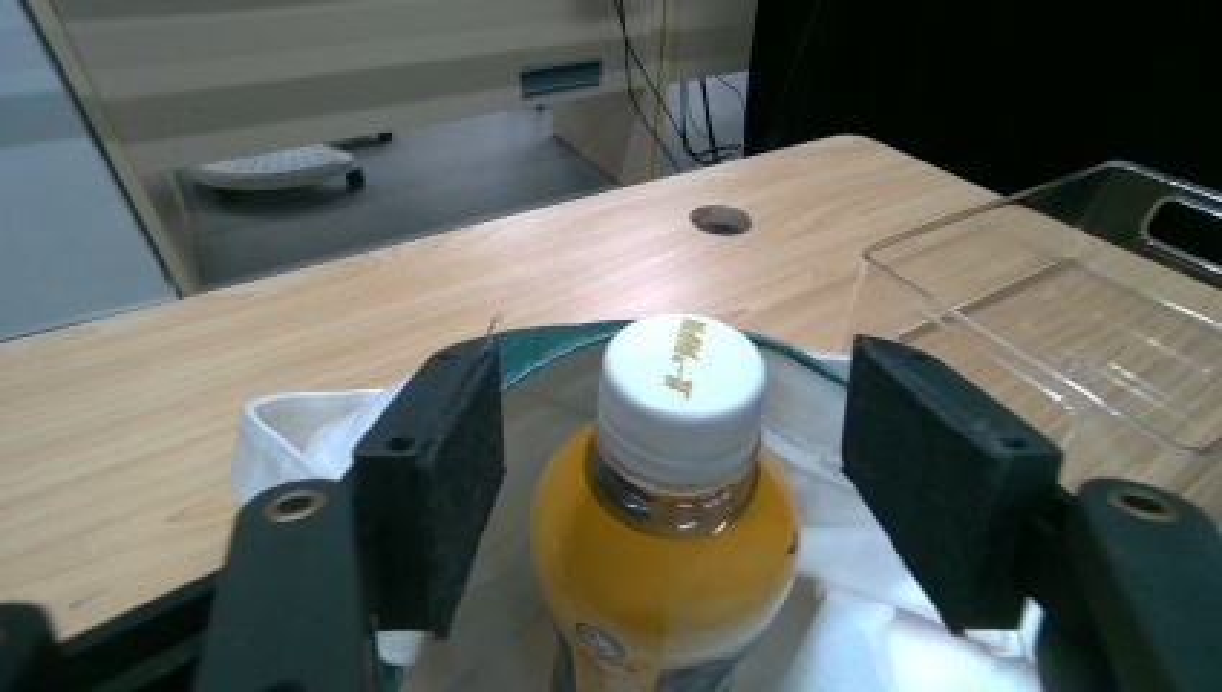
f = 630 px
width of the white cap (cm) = 2.7
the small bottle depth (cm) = 11.5
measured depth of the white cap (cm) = 10.6
